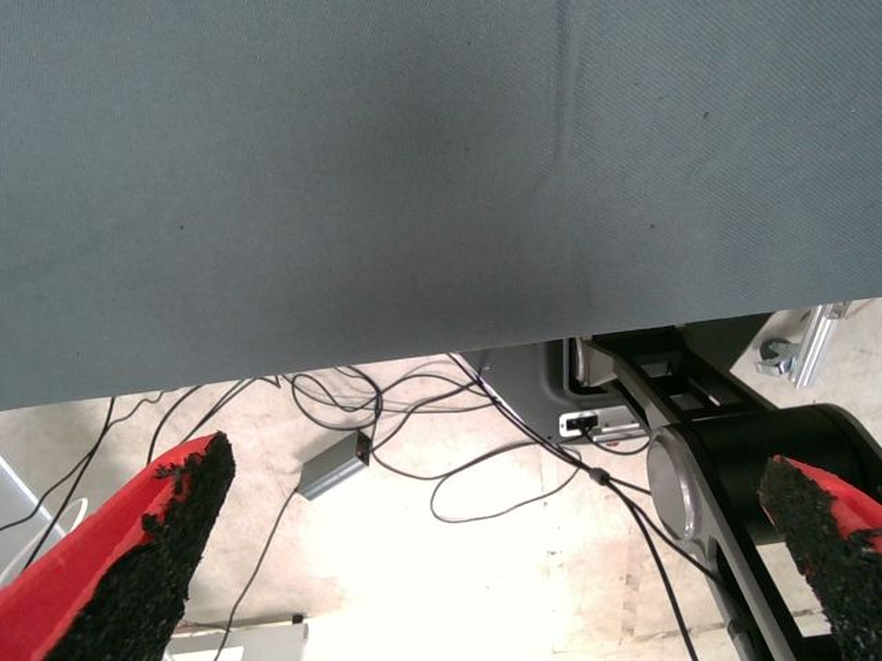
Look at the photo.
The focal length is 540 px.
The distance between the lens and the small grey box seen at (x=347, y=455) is 135.3 cm.
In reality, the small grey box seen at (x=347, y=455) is 9.4 cm wide.
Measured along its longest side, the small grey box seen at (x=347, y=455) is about 21.3 cm.
